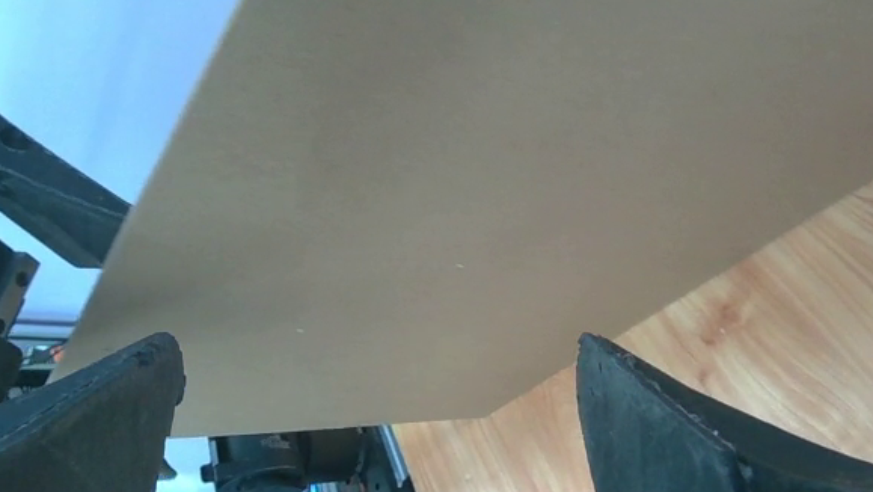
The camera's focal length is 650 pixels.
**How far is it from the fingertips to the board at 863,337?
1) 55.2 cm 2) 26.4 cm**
2)

